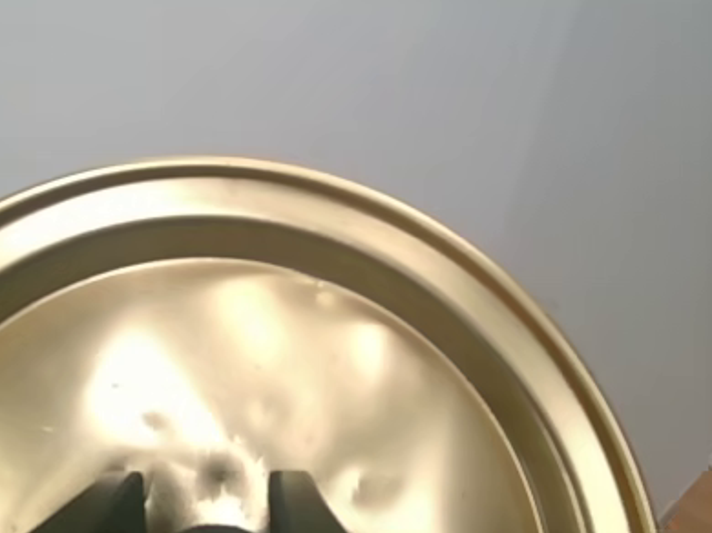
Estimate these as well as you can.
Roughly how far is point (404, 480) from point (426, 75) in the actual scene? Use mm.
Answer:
336
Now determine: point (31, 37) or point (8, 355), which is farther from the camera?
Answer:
point (31, 37)
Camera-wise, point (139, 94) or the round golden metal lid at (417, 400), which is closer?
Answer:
round golden metal lid at (417, 400)
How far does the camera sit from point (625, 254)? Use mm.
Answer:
591
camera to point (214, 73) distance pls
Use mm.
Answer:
364
